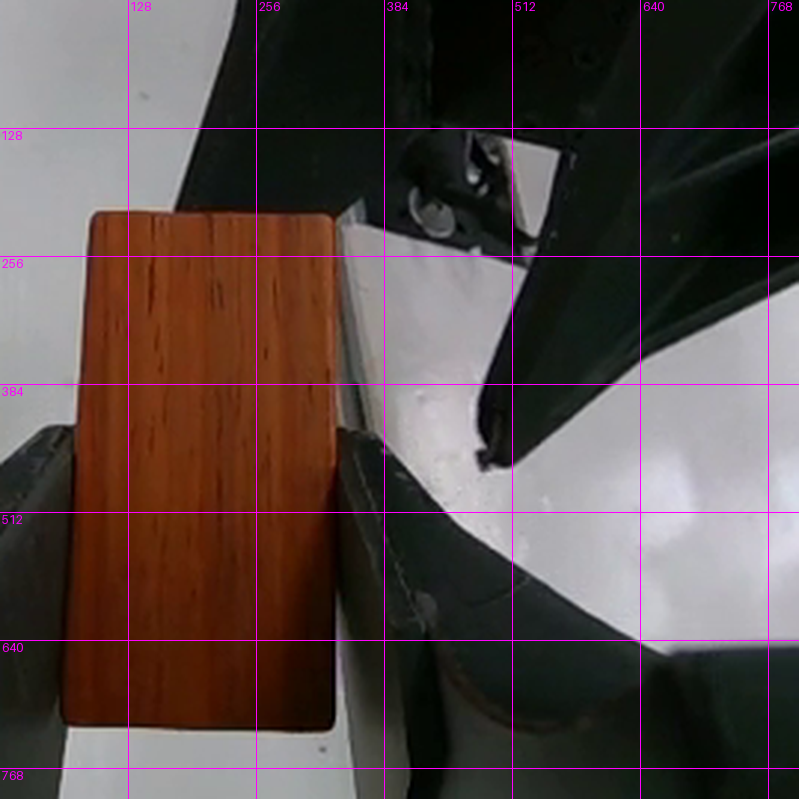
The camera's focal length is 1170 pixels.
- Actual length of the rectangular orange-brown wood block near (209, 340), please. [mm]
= 57
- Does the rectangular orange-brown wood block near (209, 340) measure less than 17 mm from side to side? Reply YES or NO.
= NO
